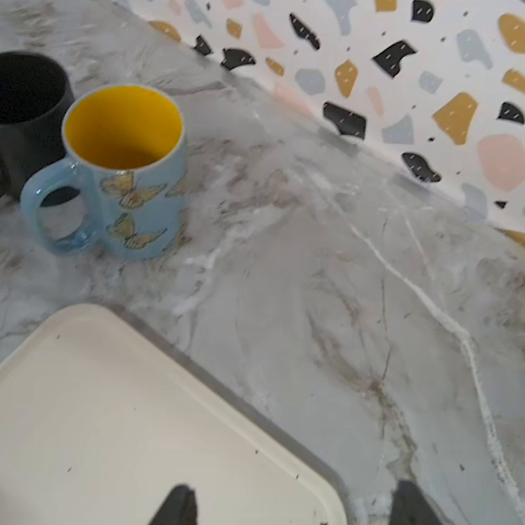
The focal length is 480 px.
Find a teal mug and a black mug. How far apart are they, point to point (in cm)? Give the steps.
Teal mug: pixel (124, 222), depth ≈ 36.7 cm
Black mug: pixel (12, 93), depth ≈ 41.1 cm
Gap in the image plane ≈ 15.5 cm
Depth gap = 41.1 − 36.7 = 4.4 cm
Straight-line distance = √(gap in the image plane² + depth gap²) = √(15.5² + 4.4²) = 16.1 cm
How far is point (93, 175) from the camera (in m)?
0.326
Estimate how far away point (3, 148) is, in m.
0.369
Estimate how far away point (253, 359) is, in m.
0.389
